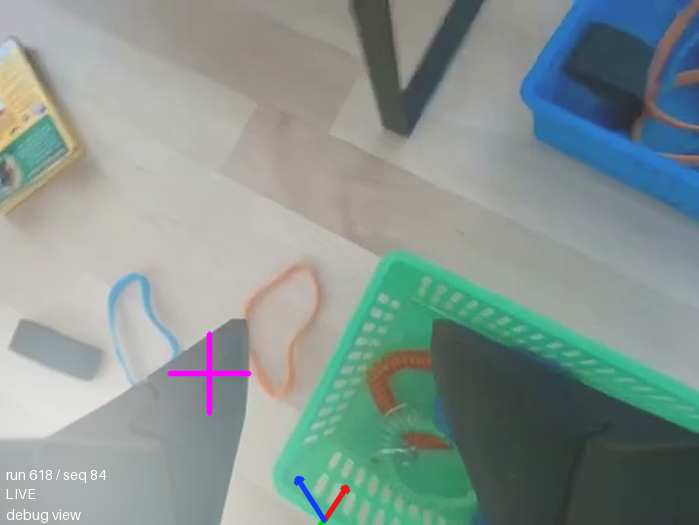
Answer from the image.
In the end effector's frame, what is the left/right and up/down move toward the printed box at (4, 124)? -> 20.6 centimeters left, 3.1 centimeters up.
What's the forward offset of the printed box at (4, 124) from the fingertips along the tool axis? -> 22.3 centimeters.
